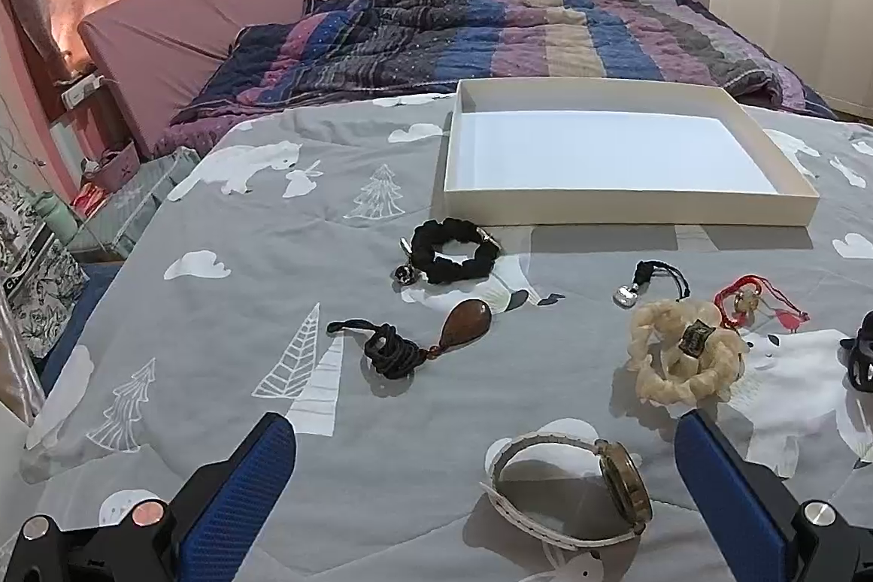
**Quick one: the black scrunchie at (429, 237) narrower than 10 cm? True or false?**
true

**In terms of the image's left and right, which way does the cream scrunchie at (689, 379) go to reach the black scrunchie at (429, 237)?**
left

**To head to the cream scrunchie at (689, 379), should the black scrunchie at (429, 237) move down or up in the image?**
down

